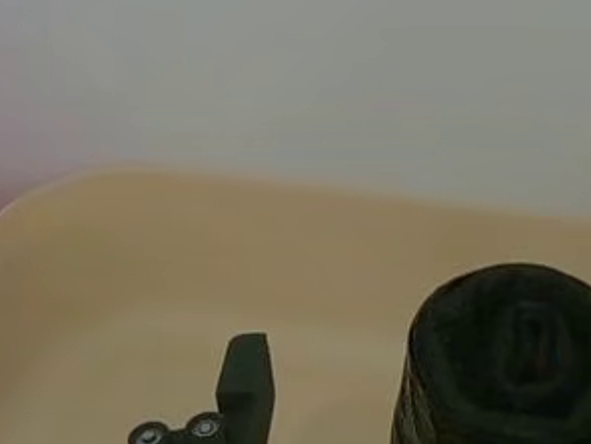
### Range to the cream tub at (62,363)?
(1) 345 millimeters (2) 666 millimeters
(1) 345 millimeters

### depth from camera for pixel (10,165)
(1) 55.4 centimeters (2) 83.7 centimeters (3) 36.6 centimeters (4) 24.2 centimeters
(3) 36.6 centimeters

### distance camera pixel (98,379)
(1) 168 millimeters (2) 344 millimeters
(2) 344 millimeters

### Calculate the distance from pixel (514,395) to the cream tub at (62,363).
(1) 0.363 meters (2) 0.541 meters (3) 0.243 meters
(3) 0.243 meters

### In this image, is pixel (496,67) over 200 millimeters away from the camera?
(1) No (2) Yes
(2) Yes

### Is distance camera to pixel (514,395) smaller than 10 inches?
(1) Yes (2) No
(1) Yes

